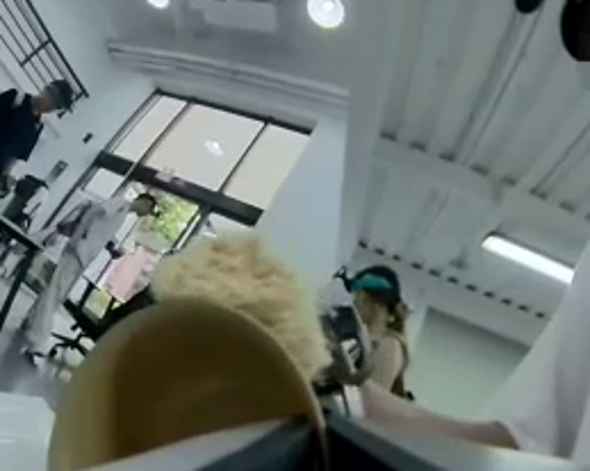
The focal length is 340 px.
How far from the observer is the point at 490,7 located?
1.468 meters

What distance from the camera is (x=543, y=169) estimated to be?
6.714 ft

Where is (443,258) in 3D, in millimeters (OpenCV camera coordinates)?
(1666, 251, 3681)

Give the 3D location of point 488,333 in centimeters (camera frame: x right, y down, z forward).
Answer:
(237.0, 119.5, 378.0)

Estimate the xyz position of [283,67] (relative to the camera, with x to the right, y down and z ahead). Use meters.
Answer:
(-0.198, -2.795, 5.403)

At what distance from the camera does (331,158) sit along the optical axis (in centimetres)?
492.5

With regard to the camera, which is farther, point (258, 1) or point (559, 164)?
point (258, 1)

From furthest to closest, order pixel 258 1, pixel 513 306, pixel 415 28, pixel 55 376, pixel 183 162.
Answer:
pixel 183 162 → pixel 258 1 → pixel 513 306 → pixel 55 376 → pixel 415 28

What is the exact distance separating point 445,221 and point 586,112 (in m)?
1.651

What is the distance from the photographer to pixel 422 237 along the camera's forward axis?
3.532 m

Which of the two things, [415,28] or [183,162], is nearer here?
[415,28]

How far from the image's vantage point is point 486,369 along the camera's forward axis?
3588 mm

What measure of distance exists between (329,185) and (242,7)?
3161 mm

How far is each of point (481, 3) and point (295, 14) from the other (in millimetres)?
4154

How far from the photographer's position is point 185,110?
6203 millimetres

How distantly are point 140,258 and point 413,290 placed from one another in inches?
155.19

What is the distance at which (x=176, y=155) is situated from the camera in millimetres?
5716

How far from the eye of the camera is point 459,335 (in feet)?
12.545

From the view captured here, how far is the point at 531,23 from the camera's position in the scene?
1.404 metres

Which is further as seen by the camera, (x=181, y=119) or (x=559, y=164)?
(x=181, y=119)

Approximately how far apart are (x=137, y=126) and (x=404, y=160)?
212.24 inches

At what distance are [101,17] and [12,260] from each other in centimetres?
477.1

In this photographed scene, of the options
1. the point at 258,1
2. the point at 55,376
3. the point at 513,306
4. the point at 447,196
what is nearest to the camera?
the point at 55,376
